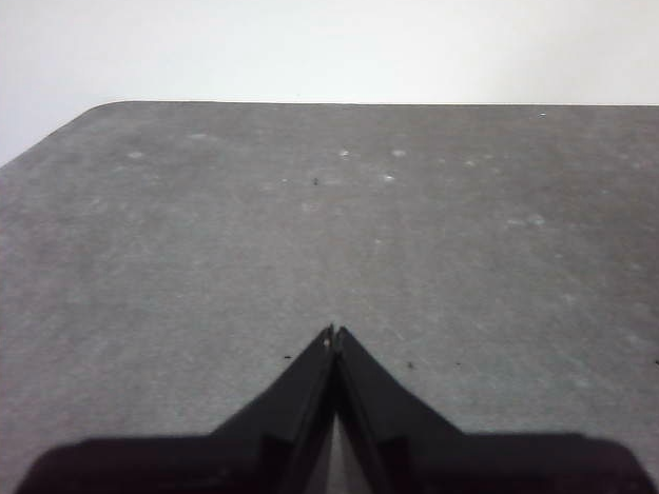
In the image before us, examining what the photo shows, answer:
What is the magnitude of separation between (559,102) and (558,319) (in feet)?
1.674

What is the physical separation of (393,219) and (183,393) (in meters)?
0.236

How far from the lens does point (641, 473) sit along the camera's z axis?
0.173 ft

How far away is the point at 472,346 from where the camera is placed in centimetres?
29.4

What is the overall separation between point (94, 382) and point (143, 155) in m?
0.342

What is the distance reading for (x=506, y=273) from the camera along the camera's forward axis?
357 millimetres

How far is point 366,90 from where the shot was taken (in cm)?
70.5

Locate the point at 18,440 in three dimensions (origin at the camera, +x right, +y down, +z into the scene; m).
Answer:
(-0.155, 0.097, 0.240)

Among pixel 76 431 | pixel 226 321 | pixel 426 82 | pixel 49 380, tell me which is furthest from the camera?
pixel 426 82

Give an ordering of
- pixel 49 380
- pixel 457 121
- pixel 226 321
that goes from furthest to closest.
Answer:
pixel 457 121 > pixel 226 321 > pixel 49 380

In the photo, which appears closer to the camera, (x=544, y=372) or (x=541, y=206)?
(x=544, y=372)

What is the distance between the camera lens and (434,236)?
1.321ft

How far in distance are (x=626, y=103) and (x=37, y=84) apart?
0.867 metres

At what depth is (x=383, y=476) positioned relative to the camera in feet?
0.233

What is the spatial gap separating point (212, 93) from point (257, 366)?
0.542 m

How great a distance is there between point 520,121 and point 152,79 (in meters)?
0.525

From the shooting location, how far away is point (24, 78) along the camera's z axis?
703 millimetres

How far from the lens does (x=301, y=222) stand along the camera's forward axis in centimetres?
42.2

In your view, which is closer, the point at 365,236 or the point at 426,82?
the point at 365,236

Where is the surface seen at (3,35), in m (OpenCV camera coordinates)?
(-0.454, -0.296, 0.670)

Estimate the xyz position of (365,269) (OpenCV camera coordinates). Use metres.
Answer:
(0.027, 0.017, 0.363)

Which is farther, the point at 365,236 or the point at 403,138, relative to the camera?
the point at 403,138

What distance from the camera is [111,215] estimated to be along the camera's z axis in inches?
17.06
